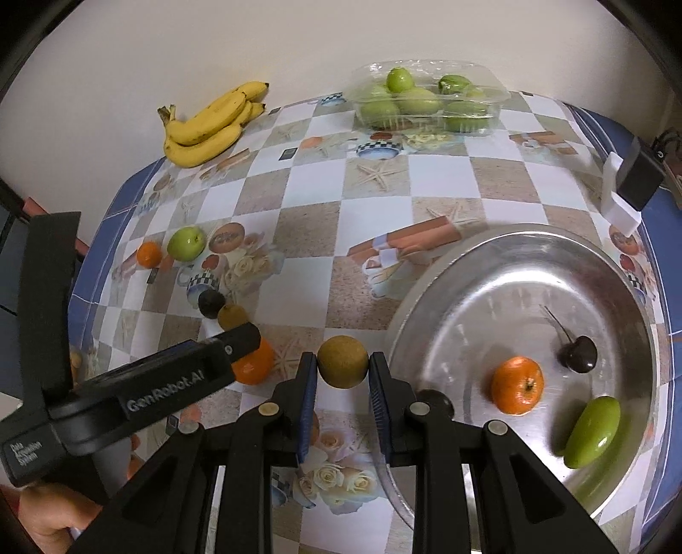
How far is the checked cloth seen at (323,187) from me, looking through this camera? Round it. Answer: 26 centimetres
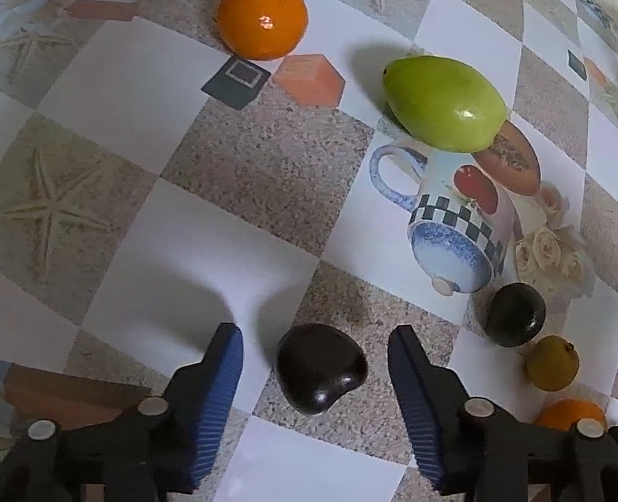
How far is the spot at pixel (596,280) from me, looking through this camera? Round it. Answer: 18 centimetres
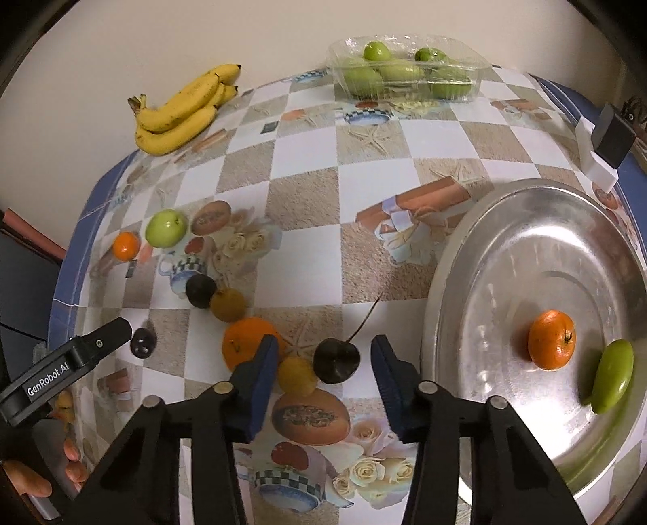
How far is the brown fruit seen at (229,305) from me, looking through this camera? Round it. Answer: 17 centimetres
